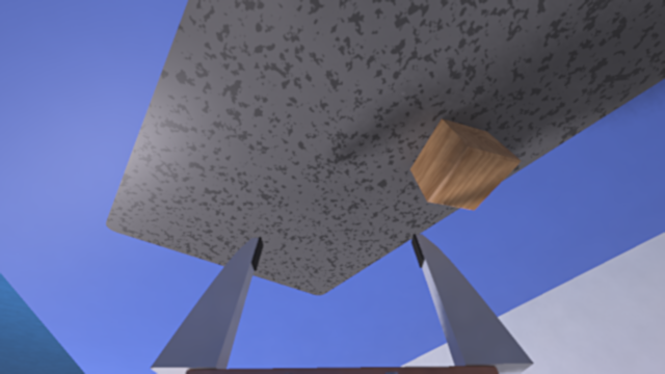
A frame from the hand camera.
1. Need the left-right offset of the block wrt the fingertips. A rough figure will do. Write numbers in words.
right by three inches
2. Can you tell how far the block is from the camera? A rough figure will do. Write numbers in words.
five inches
3. How deep is pixel column 650, row 90 relative to the fingertips, in the gripper's pointing direction? A rough figure will do. Write numbers in words.
two inches
